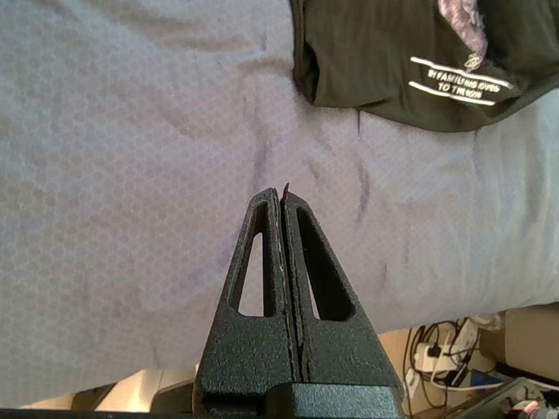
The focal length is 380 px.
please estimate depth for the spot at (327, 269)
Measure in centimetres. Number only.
9.8
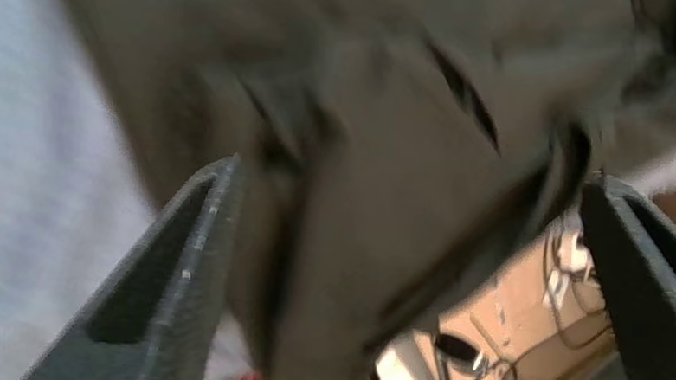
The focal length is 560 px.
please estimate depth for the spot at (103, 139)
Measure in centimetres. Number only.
21.2
